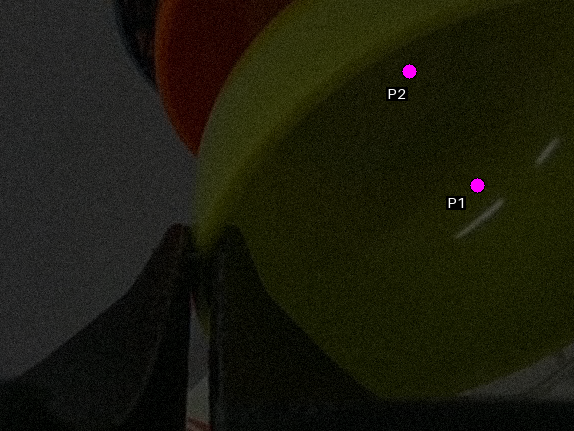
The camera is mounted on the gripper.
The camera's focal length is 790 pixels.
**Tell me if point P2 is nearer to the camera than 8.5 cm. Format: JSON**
{"value": false}

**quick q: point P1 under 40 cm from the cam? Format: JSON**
{"value": true}

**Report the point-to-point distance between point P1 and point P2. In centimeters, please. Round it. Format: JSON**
{"value_cm": 4}

